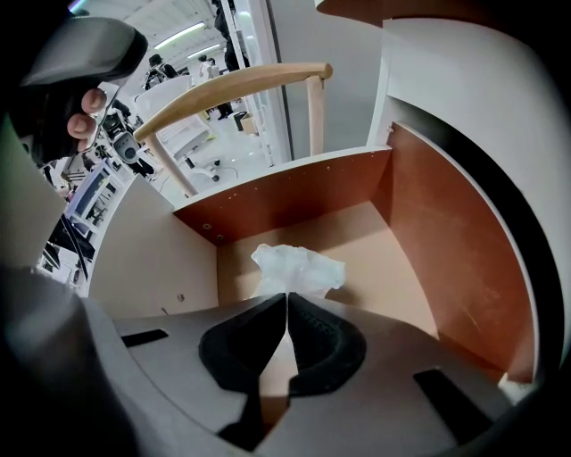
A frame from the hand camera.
How far away does the open desk drawer @ 295,197 sit from the point where this was shot?
1) 10.8 cm
2) 4.7 cm
3) 7.1 cm
4) 16.2 cm
Answer:
4
How far away does the point at 388,171 sit from the point where this was shot?
1) 58.2 cm
2) 14.4 cm
3) 36.6 cm
4) 23.0 cm
Answer:
2
How far away does the point at 212,155 sit from the point where this was shot?
1) 81.9 cm
2) 144.8 cm
Answer:
2
